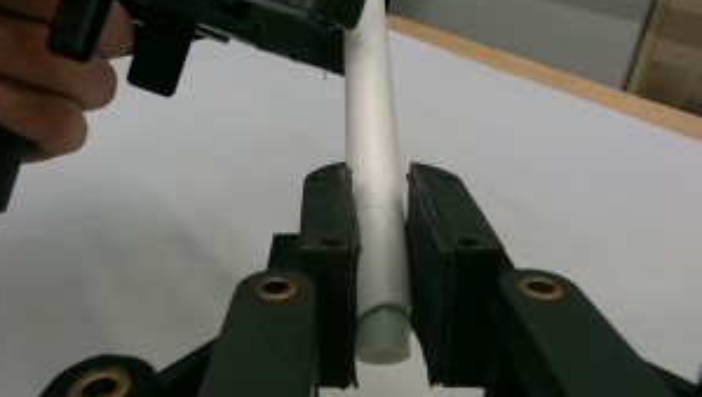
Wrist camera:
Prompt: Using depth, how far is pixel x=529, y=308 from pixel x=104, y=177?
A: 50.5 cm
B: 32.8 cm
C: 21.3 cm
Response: B

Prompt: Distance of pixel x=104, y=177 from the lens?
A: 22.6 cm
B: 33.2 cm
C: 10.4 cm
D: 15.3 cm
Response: B

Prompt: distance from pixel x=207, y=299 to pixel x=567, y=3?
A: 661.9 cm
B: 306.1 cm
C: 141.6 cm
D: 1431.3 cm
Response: C

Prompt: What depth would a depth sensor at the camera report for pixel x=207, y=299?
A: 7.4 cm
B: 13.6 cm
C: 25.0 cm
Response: C

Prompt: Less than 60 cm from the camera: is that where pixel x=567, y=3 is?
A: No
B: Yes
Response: A

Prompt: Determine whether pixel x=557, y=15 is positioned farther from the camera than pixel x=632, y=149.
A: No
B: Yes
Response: B

